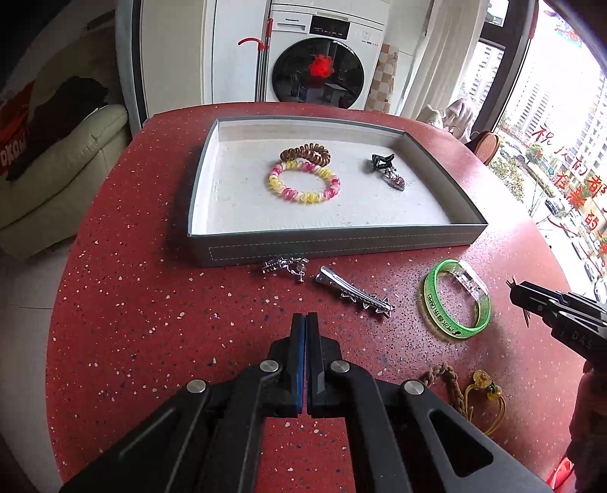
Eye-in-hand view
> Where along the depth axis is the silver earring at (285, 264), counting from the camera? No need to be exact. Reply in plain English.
About 17 cm from the camera.
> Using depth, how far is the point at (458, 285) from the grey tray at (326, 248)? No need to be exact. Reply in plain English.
Somewhere around 14 cm.
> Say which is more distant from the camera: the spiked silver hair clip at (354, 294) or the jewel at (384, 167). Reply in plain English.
The more distant is the jewel.
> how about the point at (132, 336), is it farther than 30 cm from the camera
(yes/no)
no
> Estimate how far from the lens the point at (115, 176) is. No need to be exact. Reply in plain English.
22 cm or so.
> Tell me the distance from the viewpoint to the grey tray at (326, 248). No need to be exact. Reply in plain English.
Close to 18 cm.
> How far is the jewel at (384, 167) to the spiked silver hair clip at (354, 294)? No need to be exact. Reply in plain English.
19 cm
